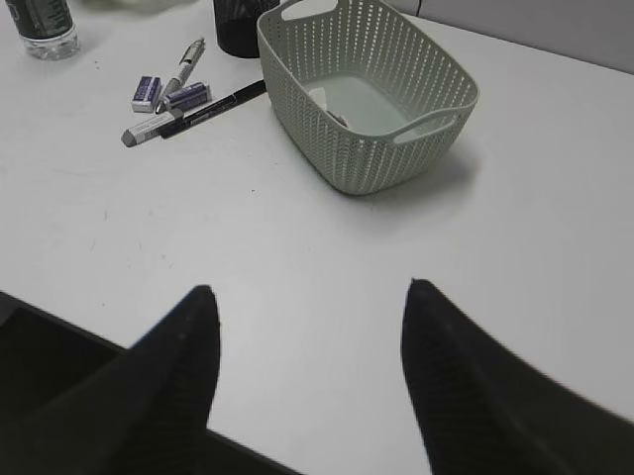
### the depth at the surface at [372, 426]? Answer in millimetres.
328 mm

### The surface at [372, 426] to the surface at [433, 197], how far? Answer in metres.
0.222 m

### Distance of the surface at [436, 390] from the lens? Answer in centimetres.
9.7 cm

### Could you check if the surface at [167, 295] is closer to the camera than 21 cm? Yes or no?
no

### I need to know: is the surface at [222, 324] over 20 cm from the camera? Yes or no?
yes

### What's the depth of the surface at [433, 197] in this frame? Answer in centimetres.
46.4 cm

